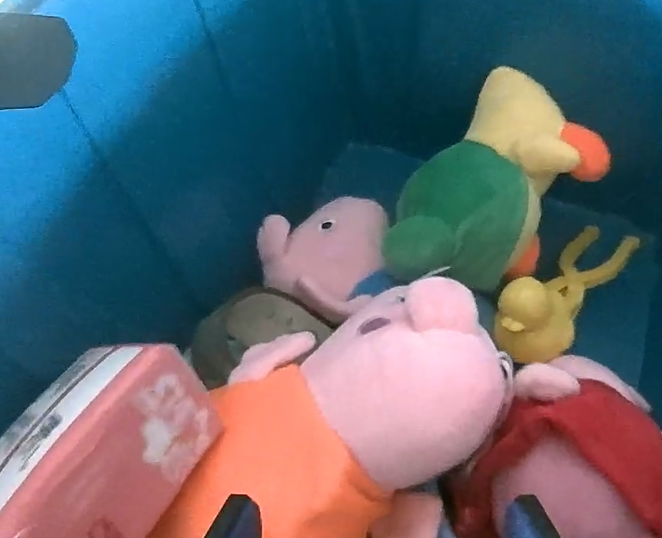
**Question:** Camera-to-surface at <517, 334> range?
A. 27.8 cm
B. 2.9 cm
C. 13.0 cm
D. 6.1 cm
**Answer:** A.

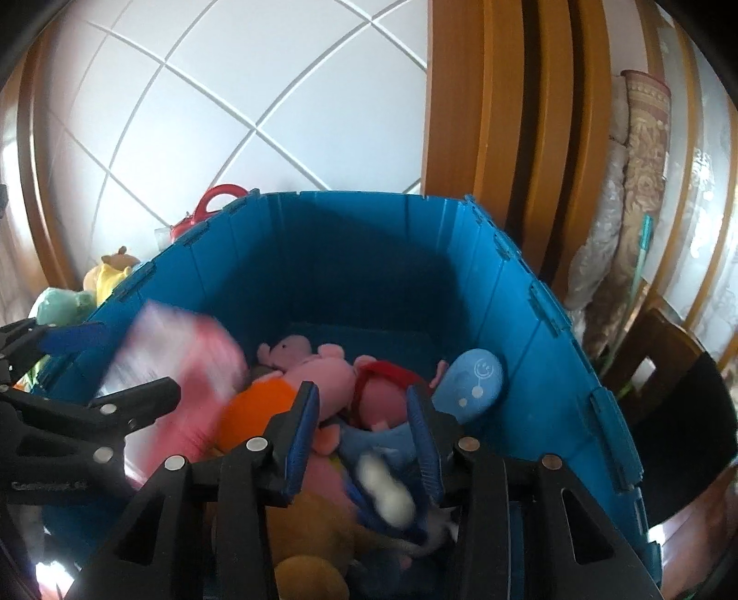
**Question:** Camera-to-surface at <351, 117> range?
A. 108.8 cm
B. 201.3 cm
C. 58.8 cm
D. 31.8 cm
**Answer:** C.

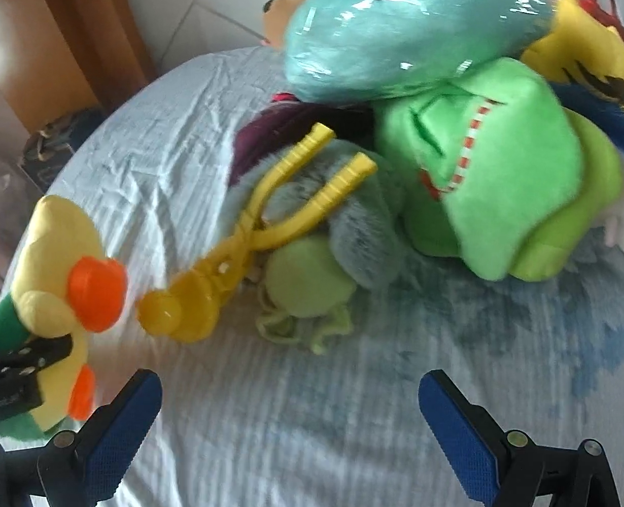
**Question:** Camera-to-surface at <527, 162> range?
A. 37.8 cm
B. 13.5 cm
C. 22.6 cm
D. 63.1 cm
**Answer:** B.

